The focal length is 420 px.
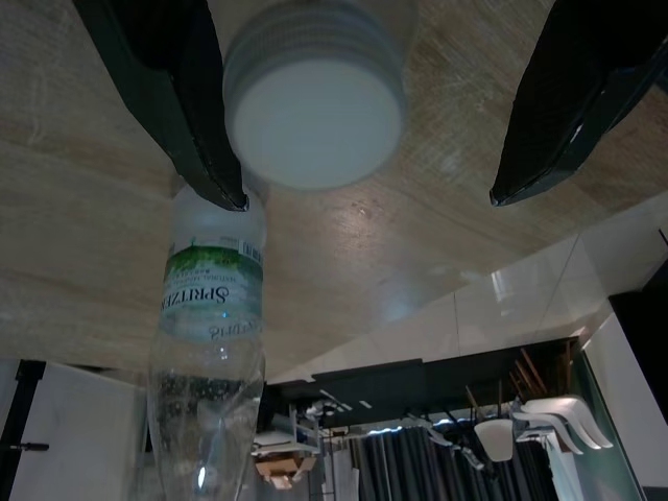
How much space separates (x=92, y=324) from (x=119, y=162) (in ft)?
0.924

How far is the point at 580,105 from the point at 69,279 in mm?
408

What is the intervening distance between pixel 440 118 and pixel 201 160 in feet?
0.620

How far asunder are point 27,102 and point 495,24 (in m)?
0.232

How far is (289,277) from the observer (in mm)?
390

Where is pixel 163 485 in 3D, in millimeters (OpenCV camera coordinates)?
(-84, 114, 199)

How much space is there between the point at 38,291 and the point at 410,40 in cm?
38.6

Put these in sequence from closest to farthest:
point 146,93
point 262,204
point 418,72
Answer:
point 146,93 < point 418,72 < point 262,204

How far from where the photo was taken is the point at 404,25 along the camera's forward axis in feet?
0.617

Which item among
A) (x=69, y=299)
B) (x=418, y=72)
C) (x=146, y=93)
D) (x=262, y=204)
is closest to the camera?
(x=146, y=93)

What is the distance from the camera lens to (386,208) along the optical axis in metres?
0.307

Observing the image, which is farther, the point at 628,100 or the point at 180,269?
the point at 180,269

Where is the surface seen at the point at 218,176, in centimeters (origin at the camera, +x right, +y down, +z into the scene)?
(-2.5, -1.6, 8.8)

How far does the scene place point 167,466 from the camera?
20.1 centimetres

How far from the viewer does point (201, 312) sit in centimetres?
23.2

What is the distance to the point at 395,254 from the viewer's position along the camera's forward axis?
368 millimetres

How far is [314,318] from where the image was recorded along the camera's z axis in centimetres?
49.1

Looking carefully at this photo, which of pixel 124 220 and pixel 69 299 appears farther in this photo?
pixel 69 299

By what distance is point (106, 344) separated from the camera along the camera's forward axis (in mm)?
512

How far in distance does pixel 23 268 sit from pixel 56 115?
0.631ft

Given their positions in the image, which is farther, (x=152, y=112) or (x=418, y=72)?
(x=418, y=72)

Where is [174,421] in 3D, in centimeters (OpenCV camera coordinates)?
(-8.2, 8.6, 20.8)

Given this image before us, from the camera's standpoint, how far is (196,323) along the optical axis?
0.752 ft
